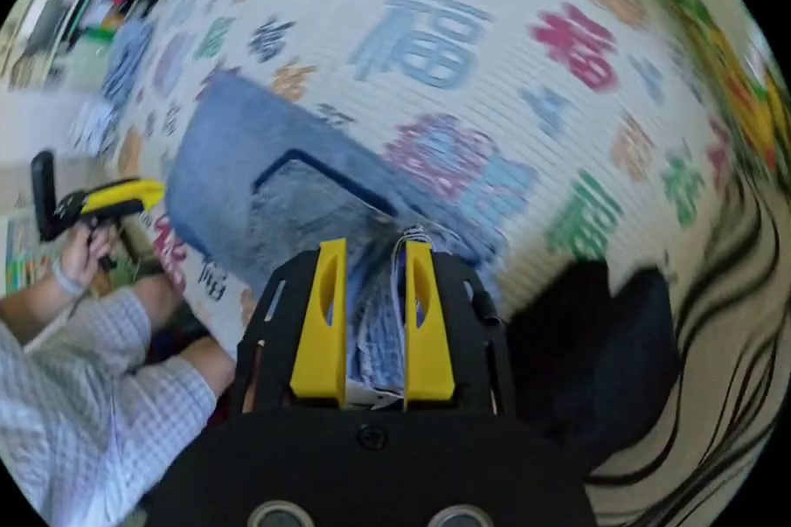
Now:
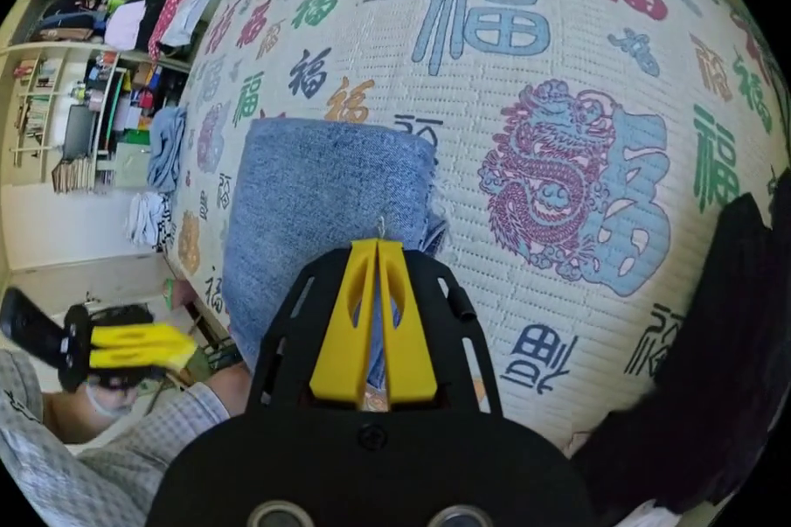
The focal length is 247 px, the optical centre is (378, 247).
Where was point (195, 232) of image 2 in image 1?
[136, 148]
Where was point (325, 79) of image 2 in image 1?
[281, 50]
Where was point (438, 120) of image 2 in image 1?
[351, 118]
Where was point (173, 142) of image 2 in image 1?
[134, 56]
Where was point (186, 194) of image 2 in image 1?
[135, 110]
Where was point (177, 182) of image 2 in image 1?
[129, 95]
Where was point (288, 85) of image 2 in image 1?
[250, 42]
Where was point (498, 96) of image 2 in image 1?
[401, 114]
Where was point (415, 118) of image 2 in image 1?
[335, 111]
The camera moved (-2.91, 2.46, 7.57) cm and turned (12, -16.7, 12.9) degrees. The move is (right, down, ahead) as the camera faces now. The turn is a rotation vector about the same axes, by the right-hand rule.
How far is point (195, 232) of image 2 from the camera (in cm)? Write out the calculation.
Match in image 1: (136, 148)
Lens distortion: too large to triangulate
Depth ~ 46.2 cm
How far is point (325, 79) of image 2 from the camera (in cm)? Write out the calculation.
Match in image 1: (281, 50)
Lens distortion: too large to triangulate
Depth ~ 23.5 cm
